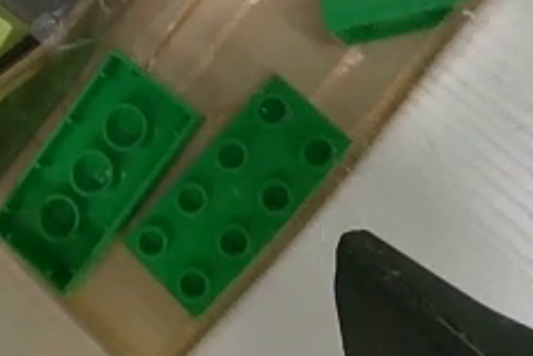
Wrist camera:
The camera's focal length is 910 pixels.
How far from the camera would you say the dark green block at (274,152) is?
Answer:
23.7 cm
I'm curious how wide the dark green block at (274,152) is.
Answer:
2.9 cm
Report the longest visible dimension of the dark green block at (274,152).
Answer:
6.3 cm
